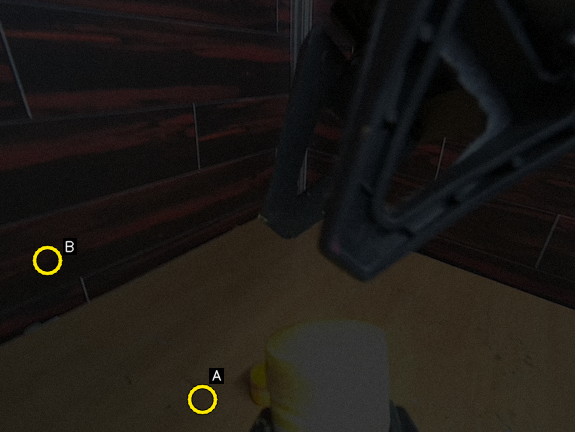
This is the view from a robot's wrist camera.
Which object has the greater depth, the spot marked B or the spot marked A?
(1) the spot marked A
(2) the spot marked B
(2) the spot marked B
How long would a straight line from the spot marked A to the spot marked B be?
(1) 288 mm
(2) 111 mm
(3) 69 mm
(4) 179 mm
(1) 288 mm
